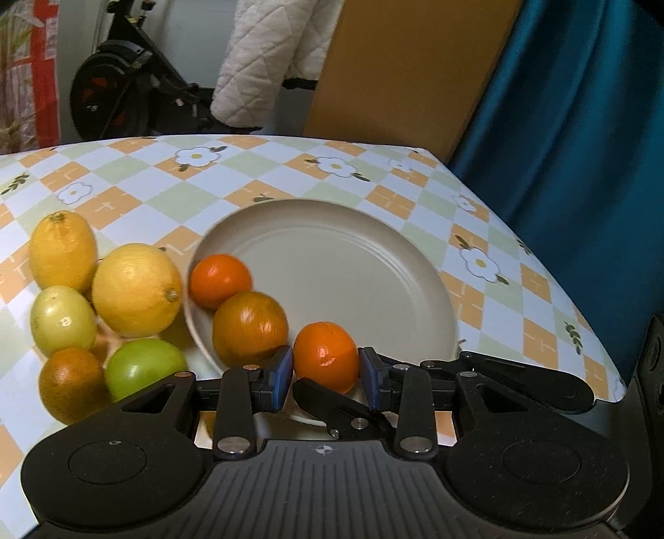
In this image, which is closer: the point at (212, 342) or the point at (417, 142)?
the point at (212, 342)
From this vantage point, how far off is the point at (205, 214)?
264 millimetres
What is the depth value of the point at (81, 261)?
149 millimetres
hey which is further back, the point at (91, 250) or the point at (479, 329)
the point at (479, 329)
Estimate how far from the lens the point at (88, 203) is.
232 millimetres
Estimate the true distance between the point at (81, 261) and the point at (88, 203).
133 millimetres
